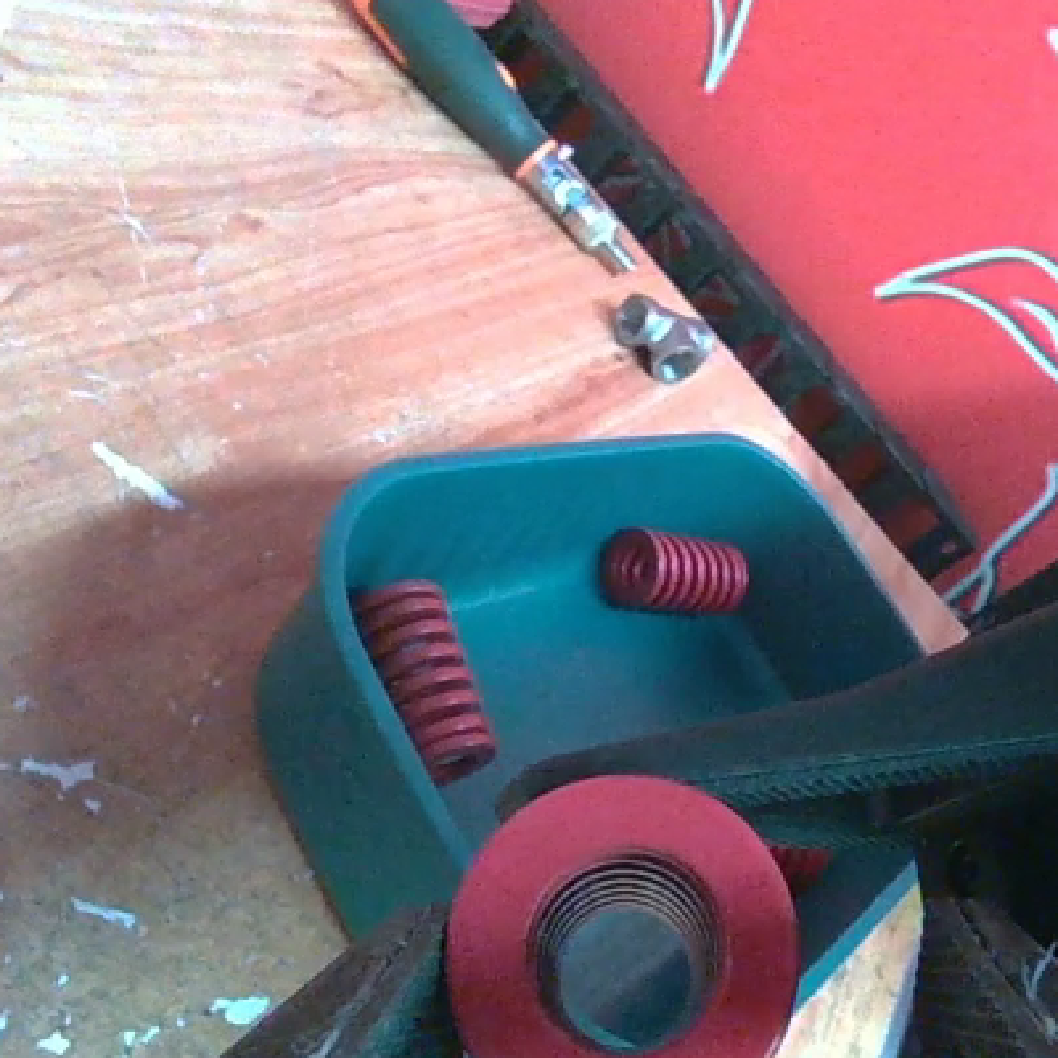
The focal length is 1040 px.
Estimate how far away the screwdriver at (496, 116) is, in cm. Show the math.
Actual span ≈ 3.1 cm
Edges: (473, 138), (520, 95)
Apparent span = sqrt((520 - 473)^2 + (138 - 95)^2) = 64 px
Depth = focal length * actual span / apparent span = 1040 * 3.1 / 64 = 50.4 cm
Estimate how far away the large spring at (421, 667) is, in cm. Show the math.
Actual span ≈ 5.6 cm
Edges: (392, 585), (460, 777)
Apparent span = sqrt((460 - 392)^2 + (777 - 585)^2) = 204 px
Depth = focal length * actual span / apparent span = 1040 * 5.6 / 204 = 28.5 cm
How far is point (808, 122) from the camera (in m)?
0.62
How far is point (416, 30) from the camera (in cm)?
49.0
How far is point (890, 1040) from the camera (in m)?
0.37
